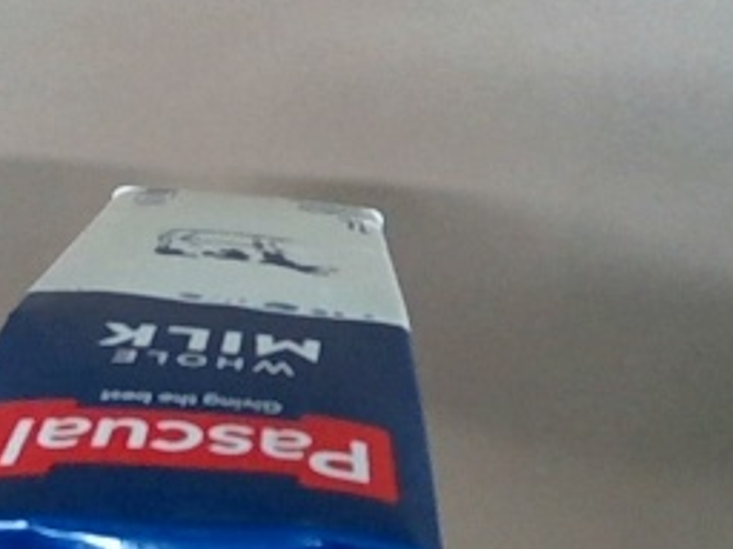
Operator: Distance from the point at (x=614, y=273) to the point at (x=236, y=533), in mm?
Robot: ~338 mm
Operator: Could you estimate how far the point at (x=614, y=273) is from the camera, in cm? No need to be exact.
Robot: ~44 cm
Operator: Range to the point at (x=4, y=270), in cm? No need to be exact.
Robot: ~41 cm
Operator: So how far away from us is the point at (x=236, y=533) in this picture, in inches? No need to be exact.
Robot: ~5 in
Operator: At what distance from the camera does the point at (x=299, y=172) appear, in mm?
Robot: ~416 mm
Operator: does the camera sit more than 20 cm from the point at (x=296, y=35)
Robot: yes
